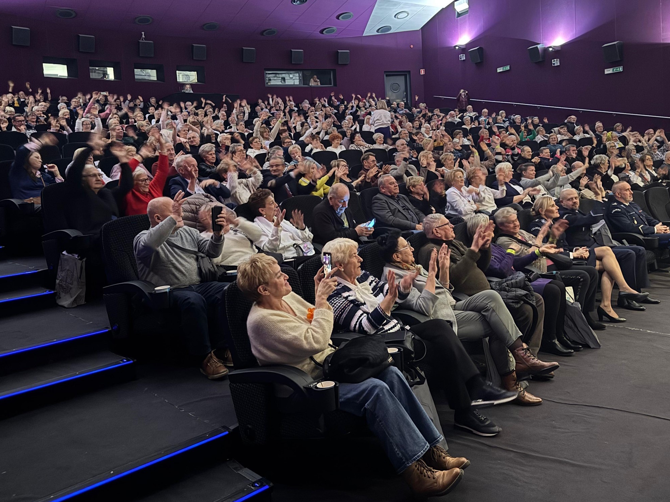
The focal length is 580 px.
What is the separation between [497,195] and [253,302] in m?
3.33

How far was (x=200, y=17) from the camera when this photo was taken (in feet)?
38.8

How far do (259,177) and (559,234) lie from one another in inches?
79.3

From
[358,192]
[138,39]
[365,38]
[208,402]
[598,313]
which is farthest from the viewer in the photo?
[365,38]

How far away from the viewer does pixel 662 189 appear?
5313 millimetres

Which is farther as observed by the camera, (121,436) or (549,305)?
(549,305)

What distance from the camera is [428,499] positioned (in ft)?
6.02

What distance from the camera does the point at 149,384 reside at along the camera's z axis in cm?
234

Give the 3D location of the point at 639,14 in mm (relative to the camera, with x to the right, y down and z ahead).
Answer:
(5020, -3901, 9565)

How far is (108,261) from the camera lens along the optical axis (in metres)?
2.52

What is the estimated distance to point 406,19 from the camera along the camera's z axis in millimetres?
14251

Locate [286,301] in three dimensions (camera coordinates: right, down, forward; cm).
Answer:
(-17, 18, 202)

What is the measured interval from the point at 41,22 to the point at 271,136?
6.63 metres

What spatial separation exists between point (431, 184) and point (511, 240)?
119 centimetres

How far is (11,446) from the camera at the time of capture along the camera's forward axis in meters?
1.86

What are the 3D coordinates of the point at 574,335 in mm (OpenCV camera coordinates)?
(1329, 470, 3222)

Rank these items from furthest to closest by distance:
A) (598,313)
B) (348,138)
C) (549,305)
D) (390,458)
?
(348,138) > (598,313) > (549,305) > (390,458)

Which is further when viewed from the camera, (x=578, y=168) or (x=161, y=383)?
(x=578, y=168)

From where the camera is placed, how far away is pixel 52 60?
10987mm

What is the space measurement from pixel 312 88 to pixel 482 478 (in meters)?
13.1

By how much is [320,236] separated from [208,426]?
1.65m

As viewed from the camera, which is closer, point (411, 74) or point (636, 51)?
point (636, 51)

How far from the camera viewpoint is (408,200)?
416 cm
